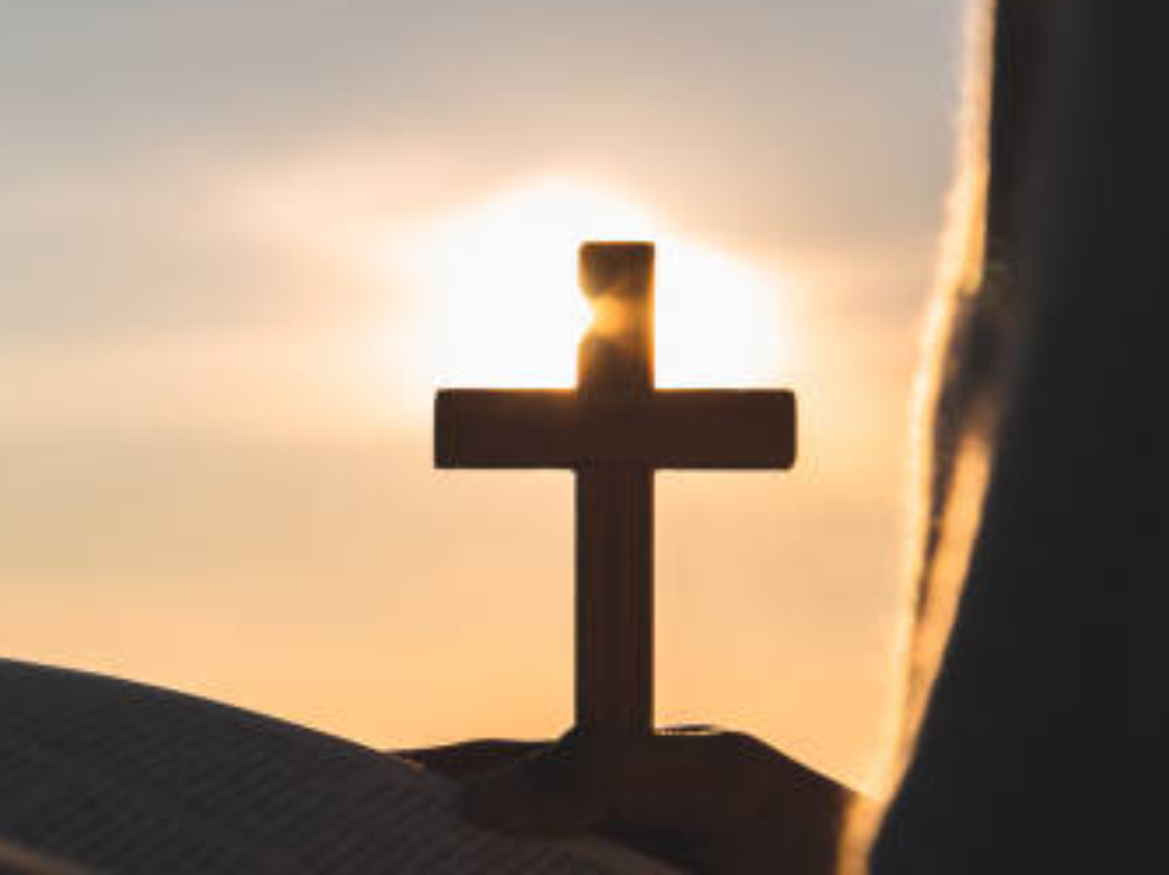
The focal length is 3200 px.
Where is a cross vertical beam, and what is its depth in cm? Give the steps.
Pixel: (614, 470)
Edges: (610, 733), (617, 243)
Apparent span = sqrt((617 - 610)^2 + (733 - 243)^2) = 490 px
Real span ≈ 9.0 cm
Depth = focal length * real span / apparent span = 3200 * 9.0 / 490 = 58.8 cm
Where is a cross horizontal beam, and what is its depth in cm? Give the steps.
Pixel: (614, 428)
Edges: (435, 428), (796, 428)
Apparent span = 796 - 435 = 361 px
Real span ≈ 6.6 cm
Depth = focal length * real span / apparent span = 3200 * 6.6 / 361 = 58.5 cm
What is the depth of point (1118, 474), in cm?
23.3
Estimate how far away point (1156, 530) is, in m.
0.23
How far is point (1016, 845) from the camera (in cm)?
23.4
